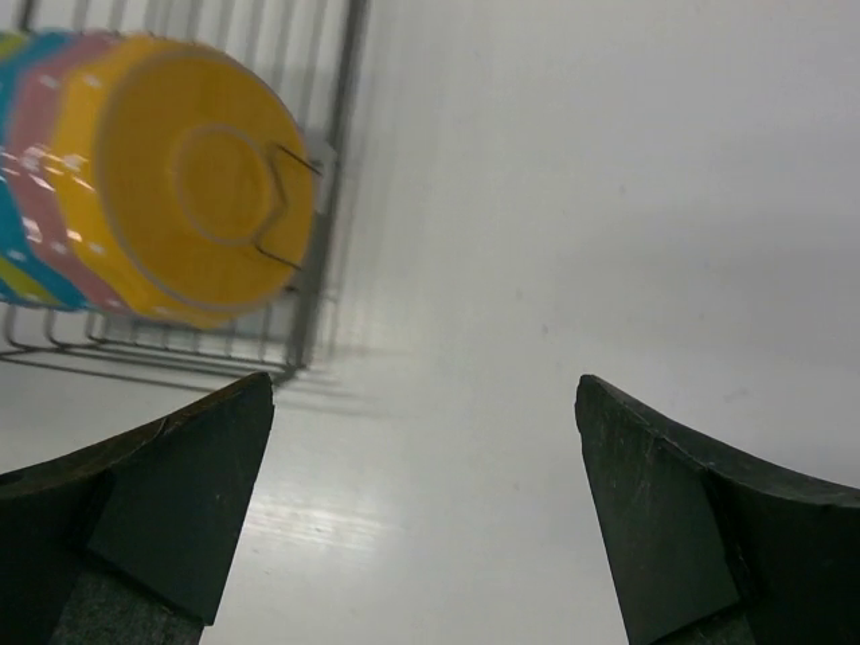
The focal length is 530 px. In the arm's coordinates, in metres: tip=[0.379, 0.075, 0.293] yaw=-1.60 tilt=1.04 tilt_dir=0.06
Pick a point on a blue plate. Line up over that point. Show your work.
Blue plate: at (43, 46)
Going straight down, the gripper lands at: (485, 398)
Offset right in the picture: about -0.251 m
Offset up in the picture: about 0.204 m
Picture right, in the arm's axes = (cos(yaw), sin(yaw)) = (cos(-1.60), sin(-1.60)) = (-0.029, -1.000)
Picture up, in the arm's axes = (-sin(yaw), cos(yaw)) = (1.000, -0.029)
Move = offset right * picture right + offset up * picture up = -0.251 * (-0.029, -1.000) + 0.204 * (1.000, -0.029) = (0.211, 0.245) m
Target = tip + move = (0.379, 0.075) + (0.211, 0.245) = (0.590, 0.320) m
Distance to move = sqrt(0.211^2 + 0.245^2) = 0.323 m
Lined up already (within 0.02 m)? 0.323 >= 0.02, so no
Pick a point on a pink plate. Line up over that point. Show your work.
Pink plate: at (36, 104)
Going straight down, the gripper lands at: (485, 398)
Offset right in the picture: about -0.235 m
Offset up in the picture: about 0.157 m
Picture right, in the arm's axes = (cos(yaw), sin(yaw)) = (cos(-1.60), sin(-1.60)) = (-0.029, -1.000)
Picture up, in the arm's axes = (-sin(yaw), cos(yaw)) = (1.000, -0.029)
Move = offset right * picture right + offset up * picture up = -0.235 * (-0.029, -1.000) + 0.157 * (1.000, -0.029) = (0.164, 0.230) m
Target = tip + move = (0.379, 0.075) + (0.164, 0.230) = (0.543, 0.305) m
Distance to move = sqrt(0.164^2 + 0.230^2) = 0.282 m
Lined up already (within 0.02 m)? 0.282 >= 0.02, so no
